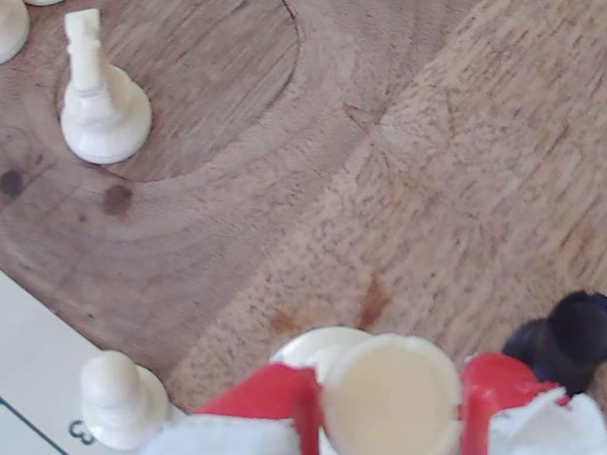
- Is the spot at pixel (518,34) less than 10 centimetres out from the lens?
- no
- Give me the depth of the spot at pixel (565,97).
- That's 0.246 metres.
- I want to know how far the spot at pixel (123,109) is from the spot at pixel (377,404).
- Around 0.127 metres, point to point.
